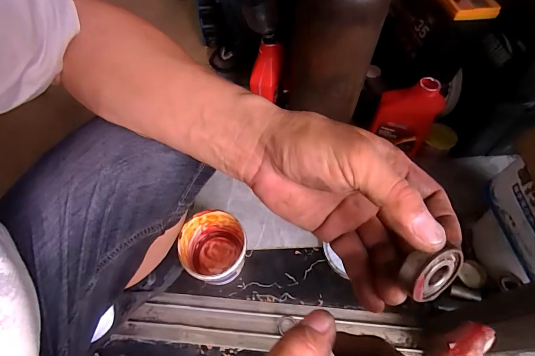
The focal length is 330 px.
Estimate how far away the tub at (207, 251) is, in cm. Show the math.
Edge pixels: (211, 210), (211, 283)
Actual span ~ 14.0 cm
Span in pixels = 283 - 210 = 73 px
Depth = focal length * actual span / span in pixels = 330 * 14.0 / 73 = 63.3 cm
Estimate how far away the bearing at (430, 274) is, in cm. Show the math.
Edge pixels: (398, 273), (458, 273)
Actual span ~ 3.5 cm
Span in pixels = 458 - 398 = 60 px
Depth = focal length * actual span / span in pixels = 330 * 3.5 / 60 = 19.2 cm
